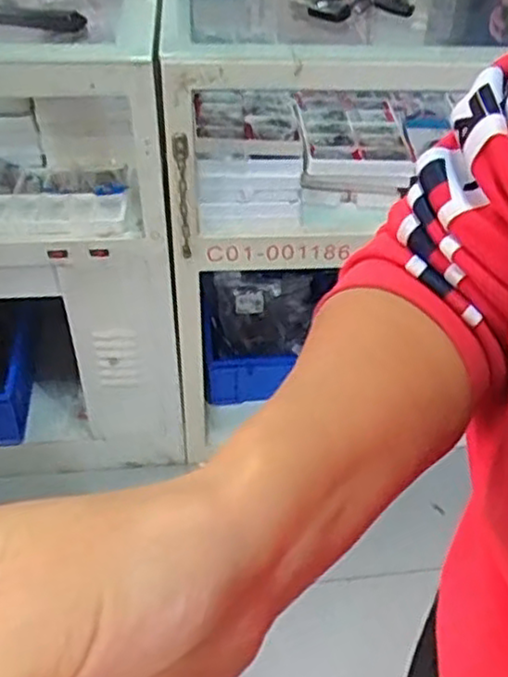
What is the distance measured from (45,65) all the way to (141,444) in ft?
2.560

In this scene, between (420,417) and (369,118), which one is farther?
(369,118)

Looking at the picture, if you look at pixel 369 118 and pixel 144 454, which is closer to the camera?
pixel 369 118

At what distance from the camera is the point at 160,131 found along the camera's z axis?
989mm

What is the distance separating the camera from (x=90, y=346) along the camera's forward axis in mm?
1255

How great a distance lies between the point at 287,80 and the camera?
944 mm

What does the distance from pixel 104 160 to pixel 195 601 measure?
110.1 cm

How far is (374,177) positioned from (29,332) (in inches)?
27.55

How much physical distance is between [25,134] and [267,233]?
1.346 feet

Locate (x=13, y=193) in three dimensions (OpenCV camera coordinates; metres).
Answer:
(-0.374, -0.228, 1.138)

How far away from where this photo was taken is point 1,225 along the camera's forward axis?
1080mm

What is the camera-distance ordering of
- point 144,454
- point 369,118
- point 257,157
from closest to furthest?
point 257,157 → point 369,118 → point 144,454

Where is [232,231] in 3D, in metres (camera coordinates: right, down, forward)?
(-0.034, -0.168, 1.118)

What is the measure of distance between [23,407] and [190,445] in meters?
0.335

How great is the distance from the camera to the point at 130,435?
55.95 inches

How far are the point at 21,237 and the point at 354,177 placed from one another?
51.0 cm

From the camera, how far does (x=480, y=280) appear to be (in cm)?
29.3

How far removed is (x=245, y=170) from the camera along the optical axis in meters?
1.075

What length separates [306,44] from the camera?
36.93 inches

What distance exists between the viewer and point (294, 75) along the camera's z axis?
3.083ft

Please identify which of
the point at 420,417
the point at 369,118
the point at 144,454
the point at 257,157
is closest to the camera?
the point at 420,417

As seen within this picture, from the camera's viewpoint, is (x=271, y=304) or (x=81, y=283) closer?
(x=81, y=283)

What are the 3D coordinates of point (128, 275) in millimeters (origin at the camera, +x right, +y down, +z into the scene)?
(-201, -102, 1167)
